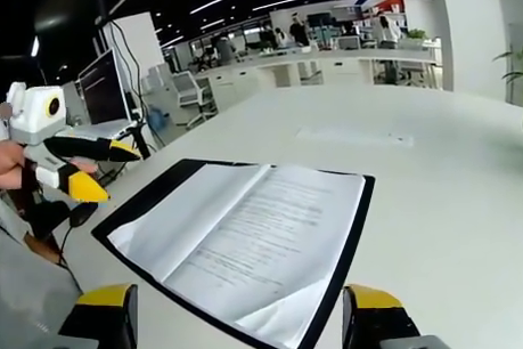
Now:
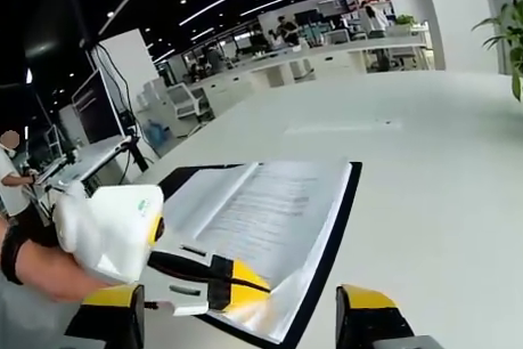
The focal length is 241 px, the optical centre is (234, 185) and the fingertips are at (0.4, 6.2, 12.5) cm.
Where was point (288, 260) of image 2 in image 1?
[303, 269]
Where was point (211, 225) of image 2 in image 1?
[221, 225]
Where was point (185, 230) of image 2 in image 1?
[192, 228]
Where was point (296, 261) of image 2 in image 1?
[311, 271]
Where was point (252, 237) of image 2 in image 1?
[265, 242]
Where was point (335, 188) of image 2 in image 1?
[349, 202]
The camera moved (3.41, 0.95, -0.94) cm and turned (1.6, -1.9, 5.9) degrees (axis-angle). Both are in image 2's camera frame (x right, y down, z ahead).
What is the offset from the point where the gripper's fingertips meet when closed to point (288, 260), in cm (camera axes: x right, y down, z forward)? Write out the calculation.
Same point in image 1: (303, 269)
Lens distortion: too large to triangulate
Depth ≈ 25.1 cm
Right of the camera ≈ 5.9 cm
Down from the camera ≈ 8.2 cm
From the fingertips = (right, down, depth) − fingertips = (5.9, 8.2, 25.1) − (0.4, 6.2, 12.5) = (5.5, 2.0, 12.6) cm
Between the fingers? no
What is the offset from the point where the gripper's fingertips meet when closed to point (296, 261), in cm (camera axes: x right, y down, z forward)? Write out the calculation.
Same point in image 1: (311, 271)
Lens distortion: too large to triangulate
Depth ≈ 24.6 cm
Right of the camera ≈ 6.7 cm
Down from the camera ≈ 8.3 cm
From the fingertips = (right, down, depth) − fingertips = (6.7, 8.3, 24.6) − (0.4, 6.2, 12.5) = (6.3, 2.1, 12.1) cm
Between the fingers? no
